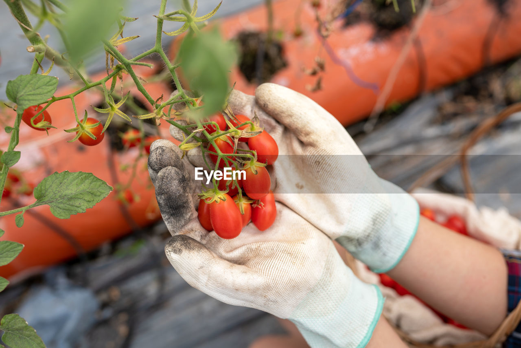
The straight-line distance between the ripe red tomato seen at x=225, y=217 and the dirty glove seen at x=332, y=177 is 12.9 cm.
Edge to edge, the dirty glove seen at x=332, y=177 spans 8.7 cm.
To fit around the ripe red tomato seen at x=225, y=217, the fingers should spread 2.3 cm.
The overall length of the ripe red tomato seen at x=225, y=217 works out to 3.4 cm.
